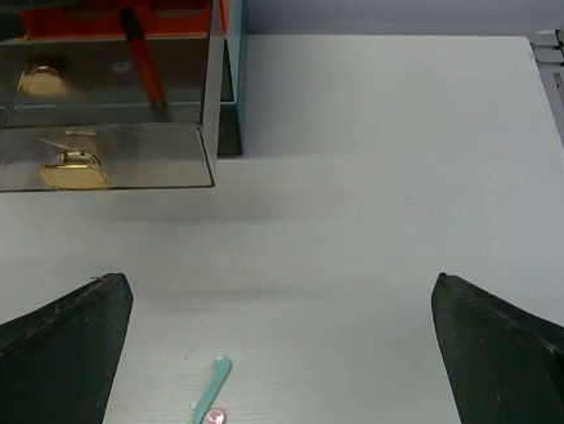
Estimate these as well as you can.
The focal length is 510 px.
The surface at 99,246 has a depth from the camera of 0.495 metres.
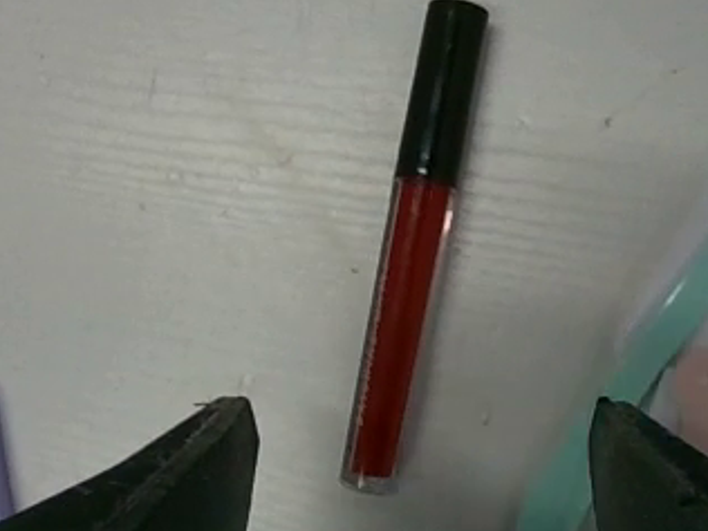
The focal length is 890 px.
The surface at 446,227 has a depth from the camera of 0.188 metres.
